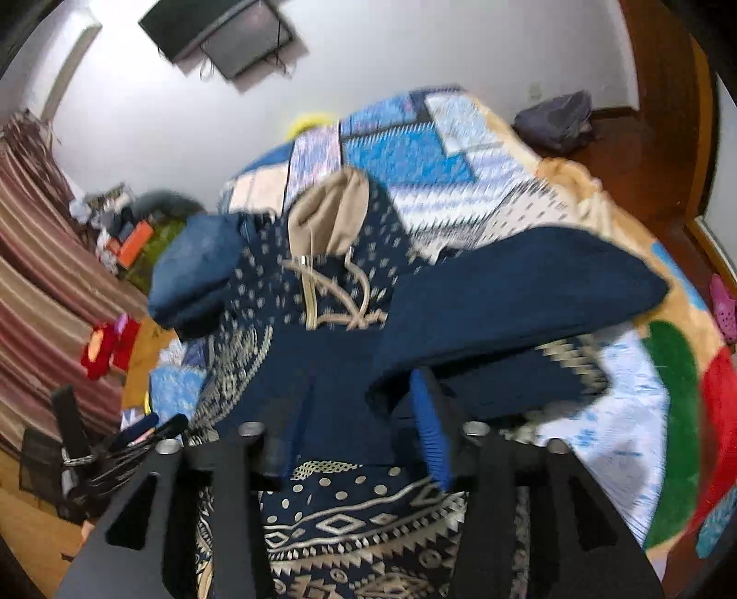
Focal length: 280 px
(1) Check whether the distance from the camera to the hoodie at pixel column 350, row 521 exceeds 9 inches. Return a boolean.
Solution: False
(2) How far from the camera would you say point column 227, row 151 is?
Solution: Approx. 1.285 metres
